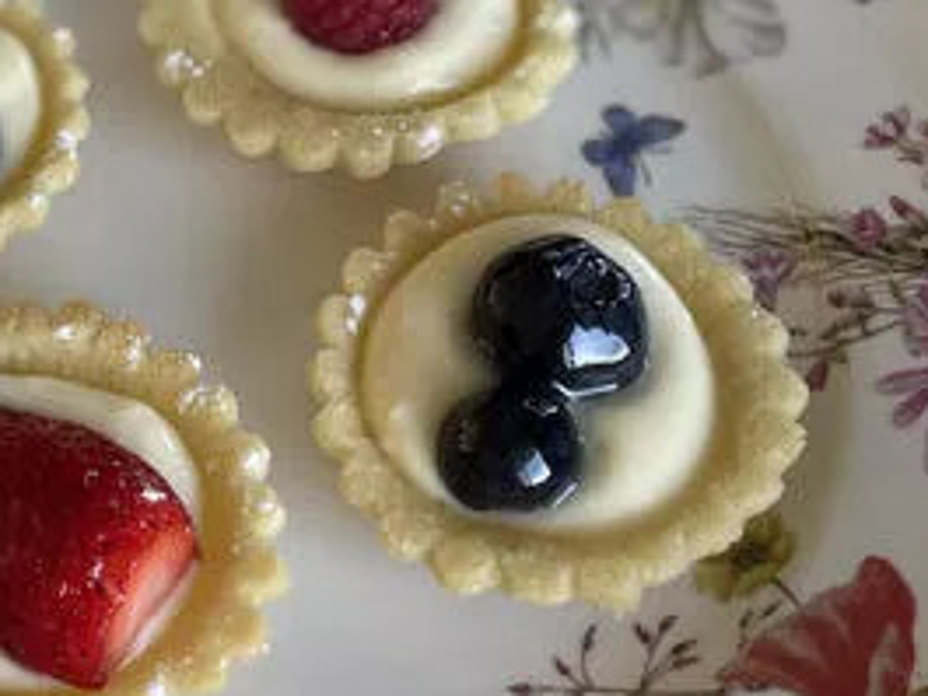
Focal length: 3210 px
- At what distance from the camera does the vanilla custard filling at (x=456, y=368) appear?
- 37.9 centimeters
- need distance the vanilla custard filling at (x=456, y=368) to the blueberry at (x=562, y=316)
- 1.6 centimeters
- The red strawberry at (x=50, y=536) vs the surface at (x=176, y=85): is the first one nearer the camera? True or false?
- true
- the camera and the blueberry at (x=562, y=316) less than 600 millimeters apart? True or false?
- true
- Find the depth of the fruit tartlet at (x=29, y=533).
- 35.8 centimeters
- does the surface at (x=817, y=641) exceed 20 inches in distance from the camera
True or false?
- false
